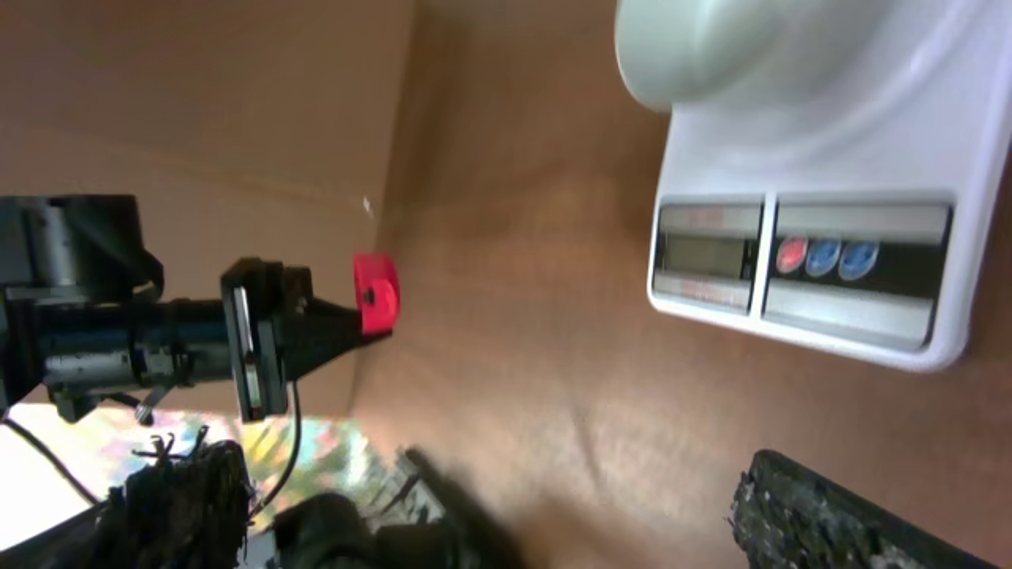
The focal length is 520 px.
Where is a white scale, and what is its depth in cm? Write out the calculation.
Pixel: (834, 155)
Edge pixels: (660, 185), (998, 185)
Size in pixels = 998 - 660 = 338 px
Actual size: about 14.9 cm
Distance from the camera = focal length * actual size / size in pixels = 520 * 14.9 / 338 = 22.9 cm
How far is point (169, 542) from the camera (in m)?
0.074
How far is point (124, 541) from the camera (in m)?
0.064
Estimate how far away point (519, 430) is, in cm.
44.1
